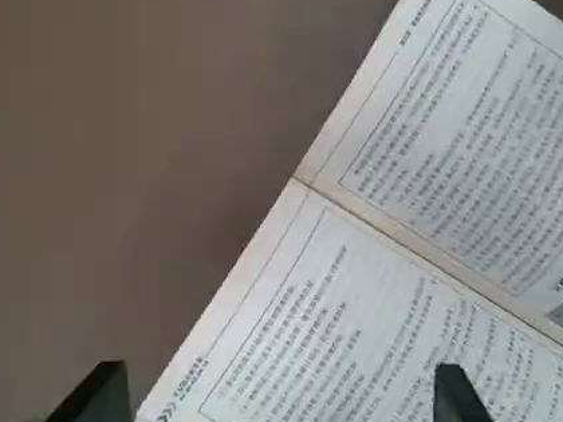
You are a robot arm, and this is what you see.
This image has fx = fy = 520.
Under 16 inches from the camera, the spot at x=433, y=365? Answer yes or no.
Yes
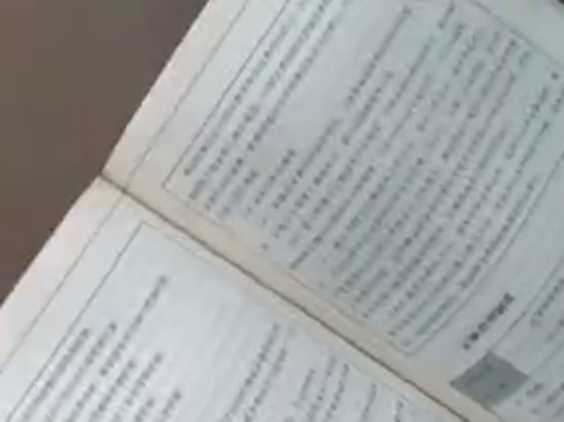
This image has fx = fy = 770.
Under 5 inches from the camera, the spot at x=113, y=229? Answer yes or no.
No
